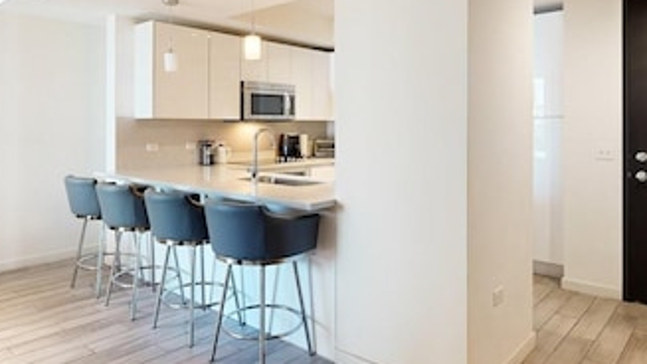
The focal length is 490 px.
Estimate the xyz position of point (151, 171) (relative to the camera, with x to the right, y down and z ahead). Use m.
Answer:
(-1.58, -0.12, 4.47)

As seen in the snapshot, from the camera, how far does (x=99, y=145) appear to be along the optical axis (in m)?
5.22

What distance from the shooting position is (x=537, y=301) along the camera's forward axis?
12.6ft

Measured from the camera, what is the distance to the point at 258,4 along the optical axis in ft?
13.3

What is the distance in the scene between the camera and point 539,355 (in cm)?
300

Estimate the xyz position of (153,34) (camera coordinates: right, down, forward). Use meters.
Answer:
(-1.54, -1.34, 4.25)

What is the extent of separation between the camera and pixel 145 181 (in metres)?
3.70

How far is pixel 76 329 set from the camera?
11.0ft

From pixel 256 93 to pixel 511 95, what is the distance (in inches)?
122

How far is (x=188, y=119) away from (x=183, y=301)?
73.7 inches

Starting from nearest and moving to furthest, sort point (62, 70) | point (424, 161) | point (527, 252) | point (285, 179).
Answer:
point (424, 161) → point (527, 252) → point (285, 179) → point (62, 70)

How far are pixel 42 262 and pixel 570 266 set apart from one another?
4.83 meters

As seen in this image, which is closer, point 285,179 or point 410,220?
point 410,220

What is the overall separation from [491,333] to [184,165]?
3505 mm

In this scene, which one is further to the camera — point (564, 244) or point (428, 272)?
point (564, 244)

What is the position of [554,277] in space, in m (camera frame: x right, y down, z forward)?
(2.01, 0.80, 4.39)

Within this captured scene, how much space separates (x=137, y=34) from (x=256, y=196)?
8.15 feet

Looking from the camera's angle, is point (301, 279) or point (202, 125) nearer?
point (301, 279)

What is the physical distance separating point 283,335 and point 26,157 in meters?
3.35

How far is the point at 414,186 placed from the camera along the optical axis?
2401mm

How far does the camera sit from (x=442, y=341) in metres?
2.41

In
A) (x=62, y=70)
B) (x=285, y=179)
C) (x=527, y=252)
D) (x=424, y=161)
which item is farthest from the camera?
(x=62, y=70)

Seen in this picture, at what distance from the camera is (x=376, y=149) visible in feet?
8.29
